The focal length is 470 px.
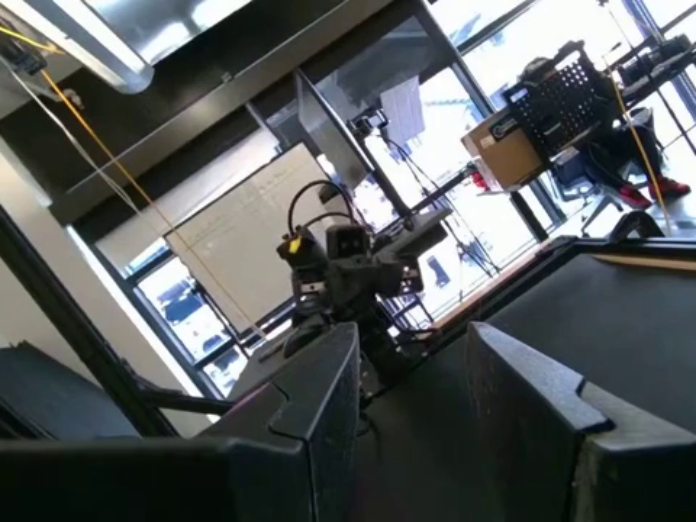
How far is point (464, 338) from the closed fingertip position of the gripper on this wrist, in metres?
0.66

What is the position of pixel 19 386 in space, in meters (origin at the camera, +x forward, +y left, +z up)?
(2.832, 1.918, -0.734)

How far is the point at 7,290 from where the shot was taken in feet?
10.79

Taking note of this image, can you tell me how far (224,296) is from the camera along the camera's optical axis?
11.205 ft

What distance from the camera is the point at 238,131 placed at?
145.87 inches

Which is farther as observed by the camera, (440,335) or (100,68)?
(100,68)

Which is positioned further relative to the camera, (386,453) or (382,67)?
(382,67)

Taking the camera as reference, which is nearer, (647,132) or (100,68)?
(647,132)

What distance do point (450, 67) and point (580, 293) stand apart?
11.611 ft

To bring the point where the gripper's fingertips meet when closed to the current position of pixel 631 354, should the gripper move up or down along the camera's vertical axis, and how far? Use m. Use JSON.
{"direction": "down", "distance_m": 0.072}

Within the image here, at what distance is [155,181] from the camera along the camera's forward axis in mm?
3695

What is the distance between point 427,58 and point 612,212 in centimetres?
187.0

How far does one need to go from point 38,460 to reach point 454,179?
378.3cm

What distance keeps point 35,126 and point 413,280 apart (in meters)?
3.89

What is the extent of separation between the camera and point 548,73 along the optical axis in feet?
7.34

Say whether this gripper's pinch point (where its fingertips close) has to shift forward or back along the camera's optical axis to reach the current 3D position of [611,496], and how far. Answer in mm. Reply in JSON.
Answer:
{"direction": "back", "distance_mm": 57}

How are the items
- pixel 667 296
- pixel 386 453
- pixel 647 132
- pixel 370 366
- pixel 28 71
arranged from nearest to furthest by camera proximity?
1. pixel 667 296
2. pixel 386 453
3. pixel 370 366
4. pixel 647 132
5. pixel 28 71

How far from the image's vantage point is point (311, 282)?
619 mm

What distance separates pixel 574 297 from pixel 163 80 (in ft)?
12.03

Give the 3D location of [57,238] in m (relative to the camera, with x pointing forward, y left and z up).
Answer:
(3.436, 2.064, 0.160)

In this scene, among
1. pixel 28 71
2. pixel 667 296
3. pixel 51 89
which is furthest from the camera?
pixel 51 89

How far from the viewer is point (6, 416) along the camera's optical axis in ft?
8.44

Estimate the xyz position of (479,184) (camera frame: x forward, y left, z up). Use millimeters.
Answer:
(2942, -837, 484)

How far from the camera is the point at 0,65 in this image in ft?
10.55

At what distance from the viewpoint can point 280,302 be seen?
11.169 feet

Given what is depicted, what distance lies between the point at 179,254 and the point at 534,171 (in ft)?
7.92

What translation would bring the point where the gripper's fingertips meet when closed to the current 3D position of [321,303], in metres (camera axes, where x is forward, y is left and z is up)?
(0.501, 0.051, -0.037)
